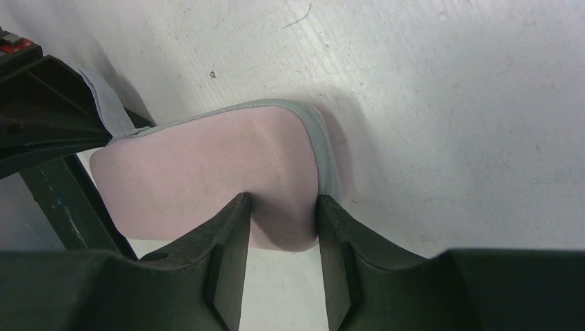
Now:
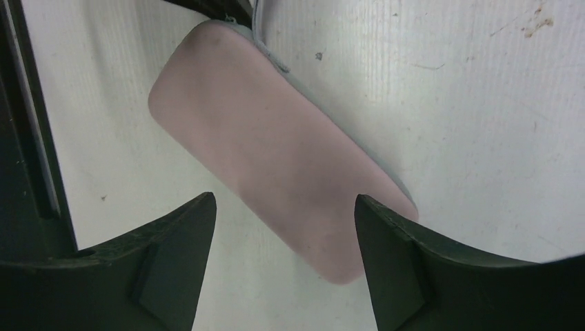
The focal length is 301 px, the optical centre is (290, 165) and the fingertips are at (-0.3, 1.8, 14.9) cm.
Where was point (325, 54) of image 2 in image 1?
[215, 70]
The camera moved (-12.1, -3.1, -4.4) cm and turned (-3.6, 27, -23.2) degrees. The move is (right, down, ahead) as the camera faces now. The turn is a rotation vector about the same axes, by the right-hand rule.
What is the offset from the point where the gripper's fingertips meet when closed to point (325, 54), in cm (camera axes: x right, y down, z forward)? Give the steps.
Same point in image 1: (215, 70)
Lens distortion: small
Corrected for the turn = (215, 70) rotated by (3.6, -27, 23.2) degrees = (96, -38)
Parallax in x = 96 − 325 = -229 px
Pixels from centre = 96 − 290 = -194 px
Depth = (focal length × move right − pixels from centre × move ahead) ÷ parallax = (301 × (-12.1) − (-194) × (-4.4)) ÷ (-229) = (-3642.1 − 853.6) ÷ (-229) = -4495.7 ÷ (-229) = 19.6 cm
Right of the camera = (x − centre x) × depth ÷ focal length = (325 − 290) × 19.6 ÷ 301 = 2.3 cm
Down from the camera = (y − centre y) × depth ÷ focal length = (54 − 165) × 19.6 ÷ 301 = -7.2 cm
From the fingertips = (right, down, depth) − fingertips = (2.3, -7.2, 19.6) − (-0.3, 1.8, 14.9) = (2.6, -9.0, 4.7) cm
Between the fingers? no
